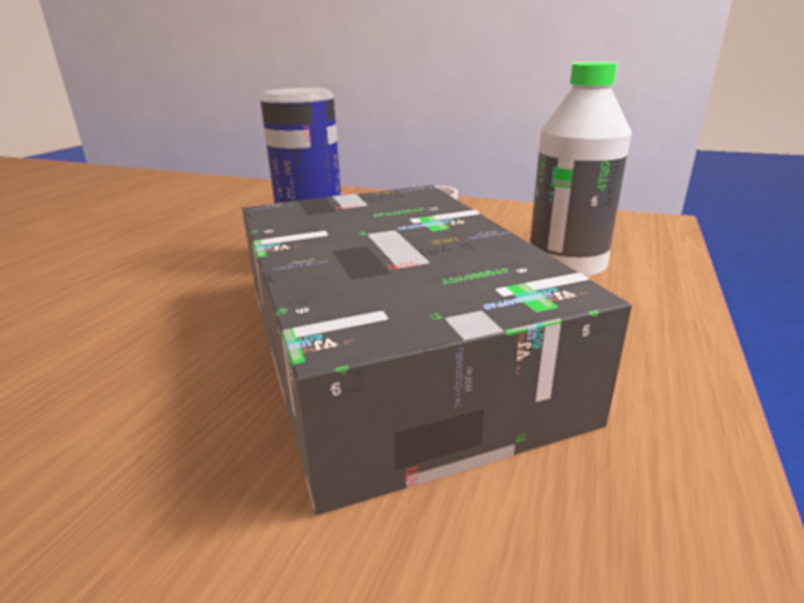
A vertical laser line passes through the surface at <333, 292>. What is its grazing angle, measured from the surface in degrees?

90

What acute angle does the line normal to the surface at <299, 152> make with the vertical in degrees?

90

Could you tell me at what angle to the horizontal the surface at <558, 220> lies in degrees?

90

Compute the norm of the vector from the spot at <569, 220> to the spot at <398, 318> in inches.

8.8

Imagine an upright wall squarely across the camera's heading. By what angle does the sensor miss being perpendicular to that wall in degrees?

62

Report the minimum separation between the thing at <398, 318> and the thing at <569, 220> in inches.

3.0

